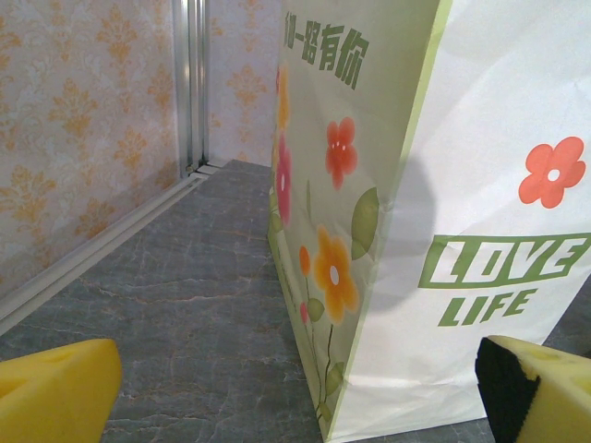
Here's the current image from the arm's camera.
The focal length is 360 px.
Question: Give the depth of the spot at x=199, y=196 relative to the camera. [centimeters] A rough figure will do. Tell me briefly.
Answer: The spot at x=199, y=196 is at a depth of 42 centimeters.

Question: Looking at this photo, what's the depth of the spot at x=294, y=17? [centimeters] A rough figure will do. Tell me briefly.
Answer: From where the picture was taken, the spot at x=294, y=17 is about 20 centimeters away.

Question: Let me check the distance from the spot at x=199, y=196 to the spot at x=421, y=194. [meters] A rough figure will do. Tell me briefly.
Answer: The spot at x=421, y=194 lies at a distance from the spot at x=199, y=196 of about 0.34 meters.

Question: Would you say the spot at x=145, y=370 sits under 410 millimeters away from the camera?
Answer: Yep.

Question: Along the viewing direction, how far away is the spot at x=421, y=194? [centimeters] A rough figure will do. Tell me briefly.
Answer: From the viewpoint of this photo, the spot at x=421, y=194 is 12 centimeters away.

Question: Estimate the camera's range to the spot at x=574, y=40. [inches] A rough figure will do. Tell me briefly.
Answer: The distance between the lens and the spot at x=574, y=40 is 4 inches.

